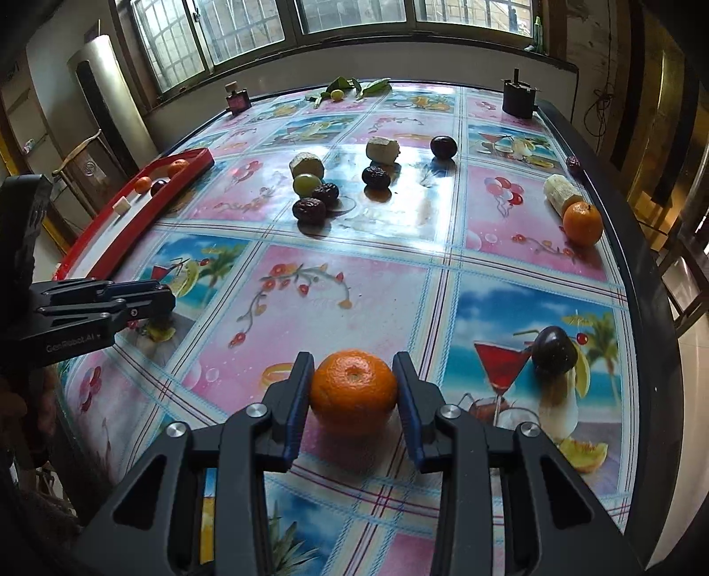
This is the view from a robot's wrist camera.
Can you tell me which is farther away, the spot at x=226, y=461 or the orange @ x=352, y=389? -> I'd go with the orange @ x=352, y=389.
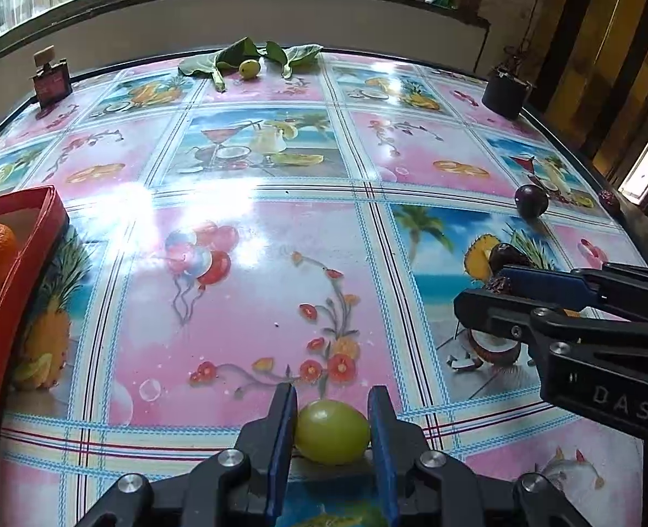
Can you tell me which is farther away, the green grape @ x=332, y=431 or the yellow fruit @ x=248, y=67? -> I'd go with the yellow fruit.
